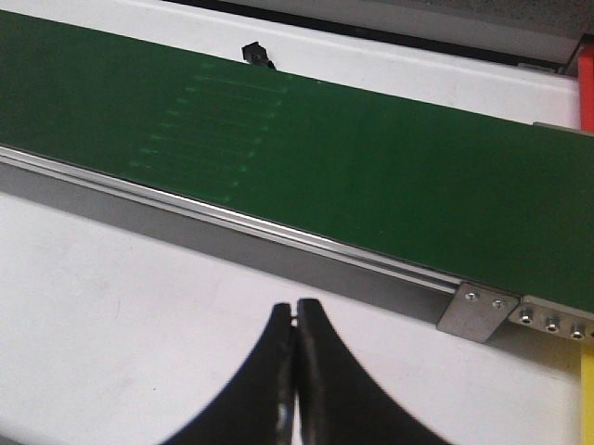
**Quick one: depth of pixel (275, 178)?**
0.315 m

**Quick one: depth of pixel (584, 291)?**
0.265 m

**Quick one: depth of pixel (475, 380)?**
0.305 m

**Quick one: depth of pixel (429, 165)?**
0.322 m

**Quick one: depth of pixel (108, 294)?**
0.342 m

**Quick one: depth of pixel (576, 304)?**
0.260 m

